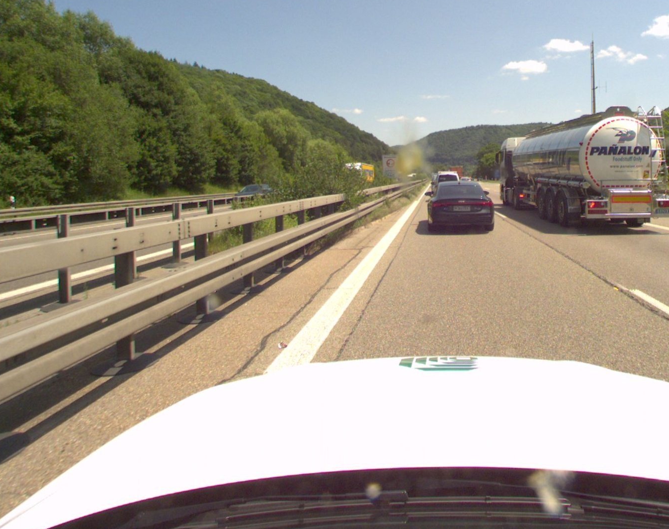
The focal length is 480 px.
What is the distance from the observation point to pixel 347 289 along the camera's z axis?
7059mm

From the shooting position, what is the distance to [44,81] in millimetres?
31043

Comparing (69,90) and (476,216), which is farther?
(69,90)

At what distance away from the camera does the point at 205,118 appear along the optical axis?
5724cm

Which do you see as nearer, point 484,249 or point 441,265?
point 441,265

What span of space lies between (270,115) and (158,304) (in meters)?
80.2

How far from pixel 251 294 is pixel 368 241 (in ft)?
18.0

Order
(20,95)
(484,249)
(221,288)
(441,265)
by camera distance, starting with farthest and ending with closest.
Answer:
(20,95)
(484,249)
(441,265)
(221,288)

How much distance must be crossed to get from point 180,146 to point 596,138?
41.6 m

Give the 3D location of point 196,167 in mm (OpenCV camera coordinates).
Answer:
(-12930, -9414, 49338)

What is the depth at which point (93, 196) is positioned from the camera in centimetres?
3766

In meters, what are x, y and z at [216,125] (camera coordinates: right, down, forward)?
(-13.71, -16.60, 59.79)

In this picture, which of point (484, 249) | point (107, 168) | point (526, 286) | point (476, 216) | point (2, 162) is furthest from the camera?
point (107, 168)

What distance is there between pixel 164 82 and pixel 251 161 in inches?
769

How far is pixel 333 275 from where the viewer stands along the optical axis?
26.0 feet

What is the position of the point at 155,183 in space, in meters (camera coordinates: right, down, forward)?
(-14.39, -6.95, 43.46)

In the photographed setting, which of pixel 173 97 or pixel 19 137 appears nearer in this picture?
pixel 19 137

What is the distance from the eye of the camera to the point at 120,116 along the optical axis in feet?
121

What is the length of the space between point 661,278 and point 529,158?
12.9 meters

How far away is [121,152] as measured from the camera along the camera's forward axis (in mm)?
38666

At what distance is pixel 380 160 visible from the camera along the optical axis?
40.2 metres

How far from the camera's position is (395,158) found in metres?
39.9

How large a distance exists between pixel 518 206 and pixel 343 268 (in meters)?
14.3
